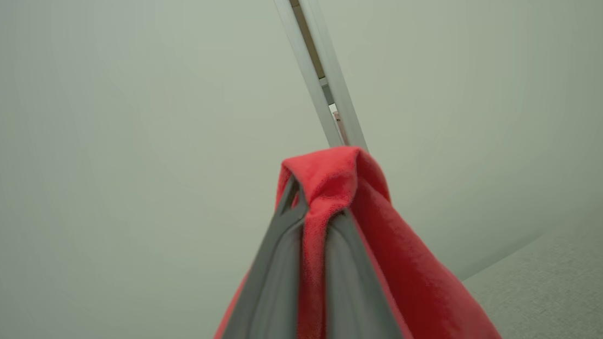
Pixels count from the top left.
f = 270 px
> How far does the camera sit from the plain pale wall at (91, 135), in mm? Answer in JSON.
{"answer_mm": 536}
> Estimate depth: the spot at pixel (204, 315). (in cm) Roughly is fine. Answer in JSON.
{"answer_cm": 63}
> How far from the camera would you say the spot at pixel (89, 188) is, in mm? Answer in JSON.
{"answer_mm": 551}
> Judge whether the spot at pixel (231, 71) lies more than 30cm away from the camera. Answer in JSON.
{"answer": true}
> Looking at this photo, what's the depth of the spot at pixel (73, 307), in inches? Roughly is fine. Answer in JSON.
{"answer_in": 23}
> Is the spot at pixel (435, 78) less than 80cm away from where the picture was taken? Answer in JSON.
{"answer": true}
